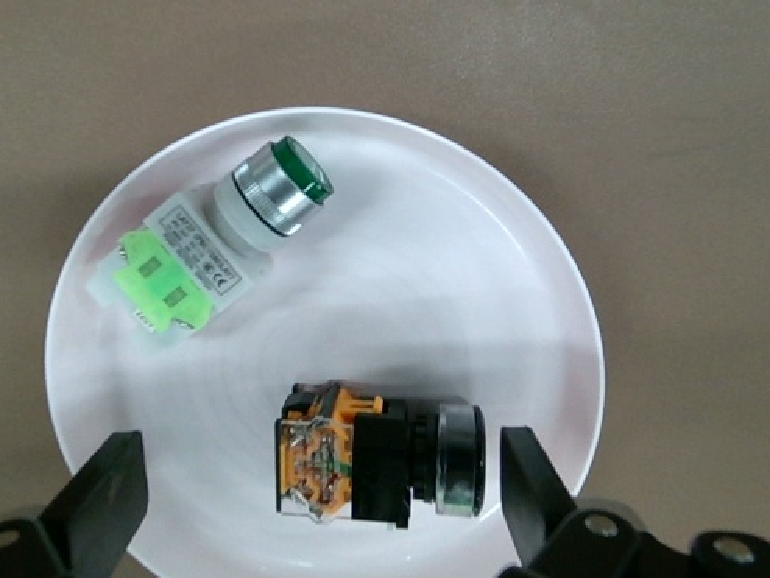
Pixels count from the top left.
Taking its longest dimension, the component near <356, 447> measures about 6.6 centimetres.
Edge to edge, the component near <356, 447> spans 3.8 centimetres.
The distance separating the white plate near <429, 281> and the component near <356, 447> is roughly 5.9 centimetres.
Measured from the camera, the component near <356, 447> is 19.1 centimetres away.
